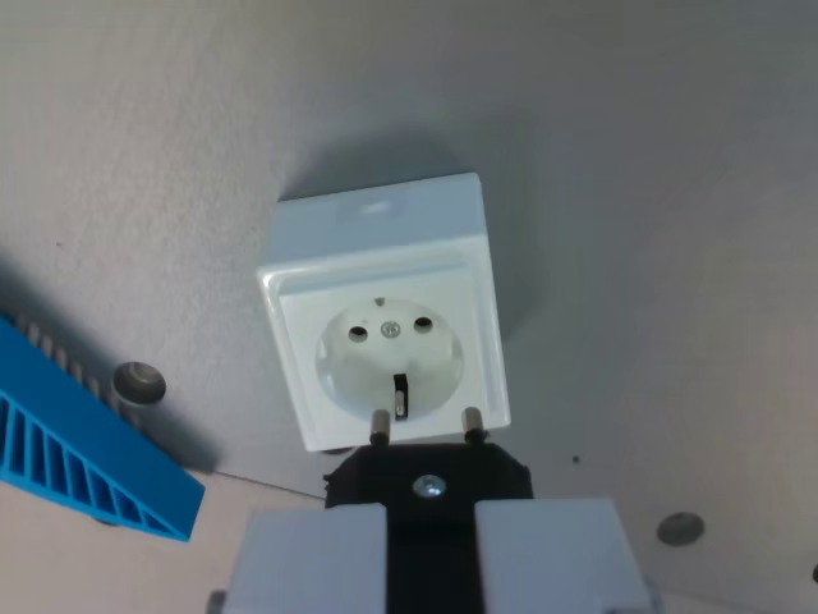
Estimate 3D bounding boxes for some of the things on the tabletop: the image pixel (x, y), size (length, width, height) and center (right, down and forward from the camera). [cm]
white power socket: [382, 297]; [5.9, 5.9, 5.0]; [-0.5, 0.0, 22.8] cm

